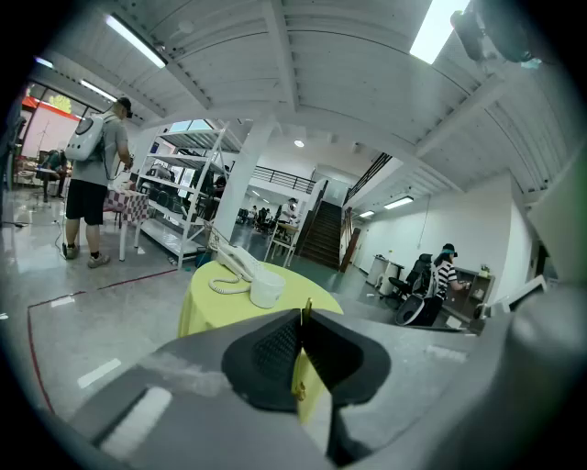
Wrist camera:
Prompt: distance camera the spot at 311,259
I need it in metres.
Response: That's 3.61 m.

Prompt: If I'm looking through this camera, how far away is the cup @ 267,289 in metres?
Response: I'd estimate 0.36 m.

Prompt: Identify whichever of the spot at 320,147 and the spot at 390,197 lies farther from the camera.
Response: The spot at 320,147 sits farther back.

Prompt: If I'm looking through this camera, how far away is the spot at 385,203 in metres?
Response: I'd say 3.68 m.

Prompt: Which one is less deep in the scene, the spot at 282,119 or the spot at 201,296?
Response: Looks like the spot at 201,296.

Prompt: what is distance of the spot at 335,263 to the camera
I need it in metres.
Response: It's about 3.52 m away.

